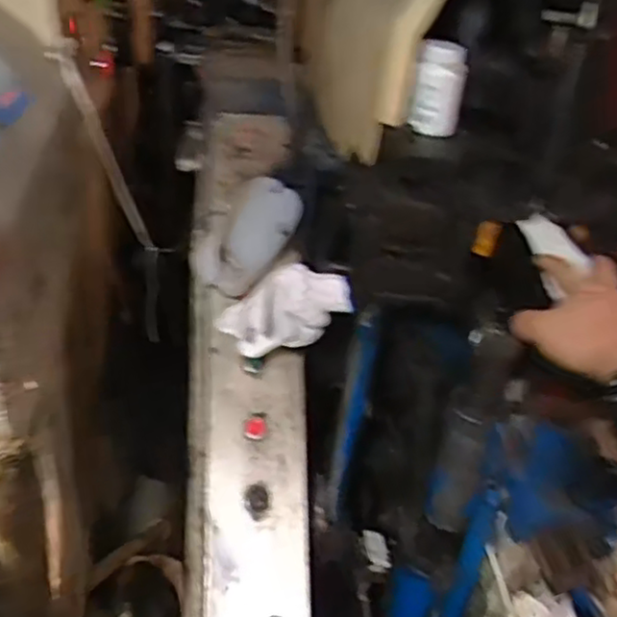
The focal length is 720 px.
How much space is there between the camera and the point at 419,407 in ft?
3.58

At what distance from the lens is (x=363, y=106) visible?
81.8cm

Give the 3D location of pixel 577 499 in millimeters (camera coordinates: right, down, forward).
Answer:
(254, 180, 684)

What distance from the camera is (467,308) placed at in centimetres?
83.5

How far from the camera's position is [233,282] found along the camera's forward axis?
0.97 metres

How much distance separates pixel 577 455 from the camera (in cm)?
66.8

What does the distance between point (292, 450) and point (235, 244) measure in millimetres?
289

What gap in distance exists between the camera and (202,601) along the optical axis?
87.8 centimetres

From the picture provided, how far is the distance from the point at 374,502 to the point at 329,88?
0.74 m

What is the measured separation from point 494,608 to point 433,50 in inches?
26.71

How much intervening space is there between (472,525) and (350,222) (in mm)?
426

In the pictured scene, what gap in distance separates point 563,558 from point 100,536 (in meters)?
1.22

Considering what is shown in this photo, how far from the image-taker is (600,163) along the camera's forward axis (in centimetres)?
79.8

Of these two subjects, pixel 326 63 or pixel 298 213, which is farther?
pixel 326 63

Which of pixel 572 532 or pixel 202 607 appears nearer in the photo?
pixel 572 532

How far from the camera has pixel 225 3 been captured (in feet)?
6.21

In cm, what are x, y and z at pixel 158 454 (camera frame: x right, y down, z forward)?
(-35.9, 34.8, 170.0)

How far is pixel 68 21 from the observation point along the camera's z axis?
0.94 metres

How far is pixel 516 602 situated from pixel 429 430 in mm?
253

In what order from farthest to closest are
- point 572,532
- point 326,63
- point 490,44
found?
point 326,63 → point 490,44 → point 572,532

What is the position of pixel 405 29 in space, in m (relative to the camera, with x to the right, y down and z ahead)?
(0.098, -0.283, 0.732)

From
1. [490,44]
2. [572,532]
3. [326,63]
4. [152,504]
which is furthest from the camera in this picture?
[152,504]

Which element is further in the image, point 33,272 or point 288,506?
point 288,506
